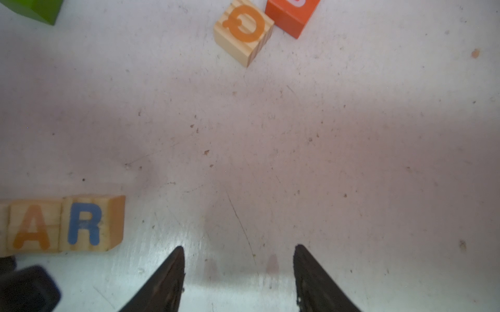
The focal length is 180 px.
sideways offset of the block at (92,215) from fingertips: Left 4 inches
